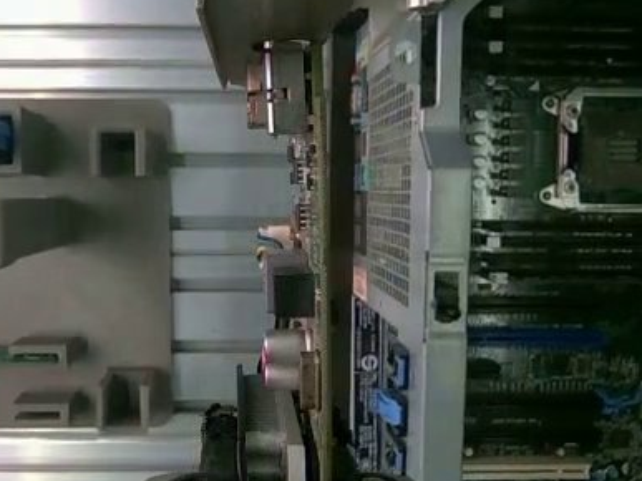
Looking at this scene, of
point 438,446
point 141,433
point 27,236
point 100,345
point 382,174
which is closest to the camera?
point 438,446

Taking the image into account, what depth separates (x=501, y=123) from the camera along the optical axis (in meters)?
0.409

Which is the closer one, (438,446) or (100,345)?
(438,446)

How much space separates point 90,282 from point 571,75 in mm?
322

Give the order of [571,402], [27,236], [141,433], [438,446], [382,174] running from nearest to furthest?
[438,446]
[27,236]
[382,174]
[141,433]
[571,402]

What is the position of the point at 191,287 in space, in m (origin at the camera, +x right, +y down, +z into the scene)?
(-0.083, 0.030, 0.414)

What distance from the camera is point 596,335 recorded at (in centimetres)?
42.7

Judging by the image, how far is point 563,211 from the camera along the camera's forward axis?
0.418m

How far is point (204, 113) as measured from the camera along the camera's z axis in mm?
407

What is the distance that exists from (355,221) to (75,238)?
0.572 ft

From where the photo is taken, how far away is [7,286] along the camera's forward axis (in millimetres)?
392

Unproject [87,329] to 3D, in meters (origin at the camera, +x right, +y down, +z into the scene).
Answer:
(-0.148, 0.056, 0.401)

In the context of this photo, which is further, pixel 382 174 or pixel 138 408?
pixel 138 408

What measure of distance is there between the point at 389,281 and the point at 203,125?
0.548 ft

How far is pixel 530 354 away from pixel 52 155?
0.323 metres

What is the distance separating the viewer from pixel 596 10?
411 millimetres

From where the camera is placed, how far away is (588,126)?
1.360ft

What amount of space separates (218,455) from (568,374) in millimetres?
354

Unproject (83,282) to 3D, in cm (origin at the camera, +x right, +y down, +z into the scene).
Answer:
(-15.0, 2.7, 39.9)

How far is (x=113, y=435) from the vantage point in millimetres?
375

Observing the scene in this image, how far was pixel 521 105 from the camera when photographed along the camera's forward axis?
0.409 metres

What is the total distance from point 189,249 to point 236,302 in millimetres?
45

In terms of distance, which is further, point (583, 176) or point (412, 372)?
point (583, 176)
